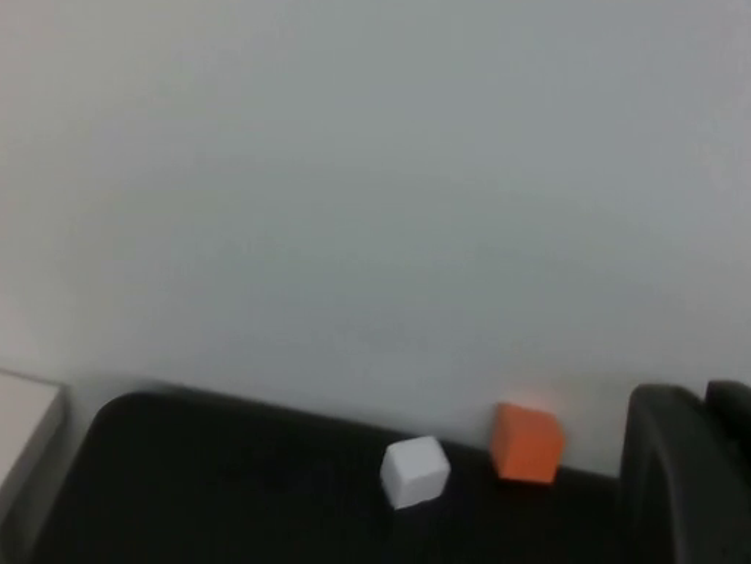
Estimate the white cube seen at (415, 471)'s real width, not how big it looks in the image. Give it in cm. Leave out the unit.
4.8
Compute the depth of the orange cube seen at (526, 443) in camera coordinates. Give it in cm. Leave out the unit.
60.0
